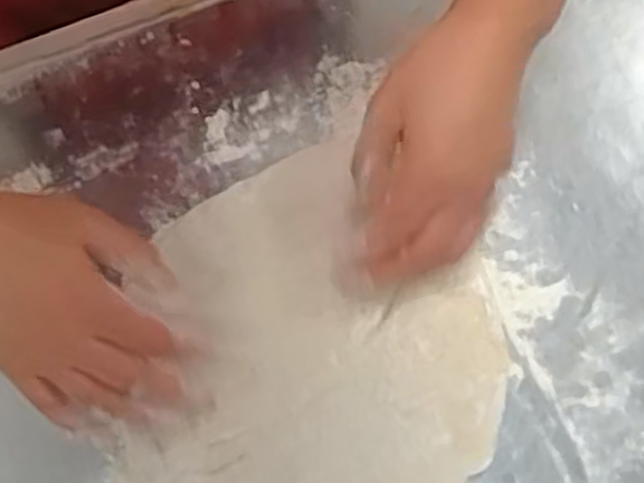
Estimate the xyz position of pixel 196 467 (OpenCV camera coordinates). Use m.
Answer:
(-0.068, 0.122, 0.450)

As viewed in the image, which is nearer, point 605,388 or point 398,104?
point 398,104

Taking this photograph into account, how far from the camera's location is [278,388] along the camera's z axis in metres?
0.457

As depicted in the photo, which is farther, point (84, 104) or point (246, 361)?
point (84, 104)

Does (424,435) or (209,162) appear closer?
(424,435)

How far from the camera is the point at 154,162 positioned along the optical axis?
20.23 inches

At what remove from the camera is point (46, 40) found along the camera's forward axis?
53.0 cm

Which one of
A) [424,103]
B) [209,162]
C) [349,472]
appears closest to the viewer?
[424,103]

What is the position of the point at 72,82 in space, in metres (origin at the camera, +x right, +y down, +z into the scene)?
(-0.156, -0.099, 0.527)

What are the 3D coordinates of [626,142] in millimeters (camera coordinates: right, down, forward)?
(187, -61, 525)

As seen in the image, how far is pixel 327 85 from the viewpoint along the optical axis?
53.0cm

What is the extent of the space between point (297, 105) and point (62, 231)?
16.8 cm

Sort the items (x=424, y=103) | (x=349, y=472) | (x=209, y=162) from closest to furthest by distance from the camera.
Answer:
(x=424, y=103) < (x=349, y=472) < (x=209, y=162)

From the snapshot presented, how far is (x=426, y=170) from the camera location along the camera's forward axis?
1.324 ft

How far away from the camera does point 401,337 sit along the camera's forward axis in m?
0.468

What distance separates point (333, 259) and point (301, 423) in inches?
3.71

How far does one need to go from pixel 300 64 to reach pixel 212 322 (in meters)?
0.176

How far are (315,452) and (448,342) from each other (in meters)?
0.095

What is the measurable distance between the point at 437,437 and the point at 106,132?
0.882ft

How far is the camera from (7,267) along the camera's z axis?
0.425 meters

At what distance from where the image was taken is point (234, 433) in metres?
0.450

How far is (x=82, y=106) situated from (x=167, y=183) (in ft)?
0.244

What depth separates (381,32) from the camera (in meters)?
0.541
